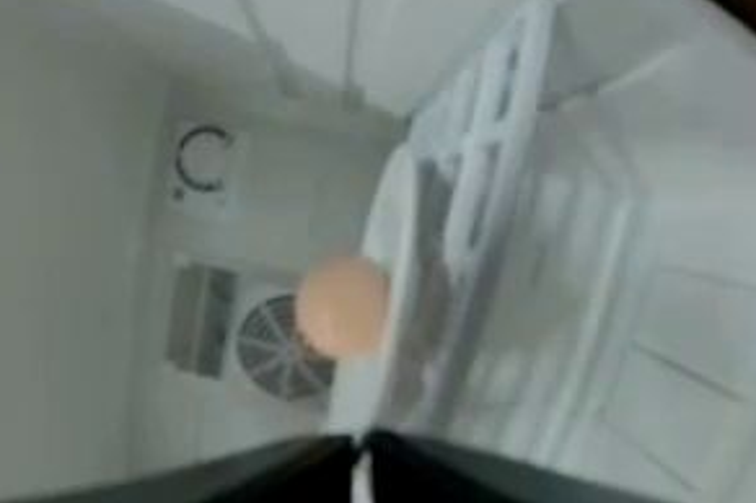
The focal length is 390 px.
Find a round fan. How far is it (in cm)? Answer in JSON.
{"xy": [275, 346], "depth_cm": 26.9}
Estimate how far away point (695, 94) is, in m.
0.103
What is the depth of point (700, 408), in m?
0.181
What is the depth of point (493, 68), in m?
0.107
